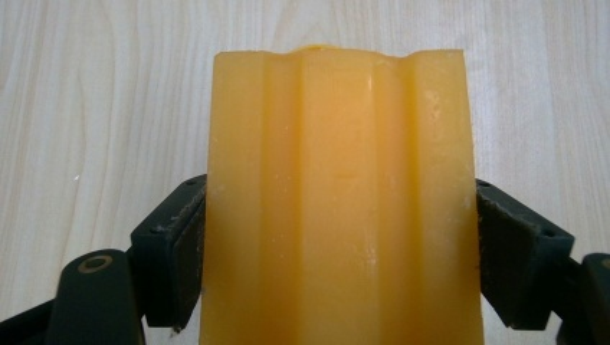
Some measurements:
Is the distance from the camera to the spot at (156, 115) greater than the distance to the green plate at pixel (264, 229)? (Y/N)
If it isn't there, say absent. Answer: absent
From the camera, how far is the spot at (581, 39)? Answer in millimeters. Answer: Approximately 172 mm.
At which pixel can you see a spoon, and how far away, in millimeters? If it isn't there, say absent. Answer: absent
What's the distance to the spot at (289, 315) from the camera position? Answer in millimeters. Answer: Estimated at 71 mm.
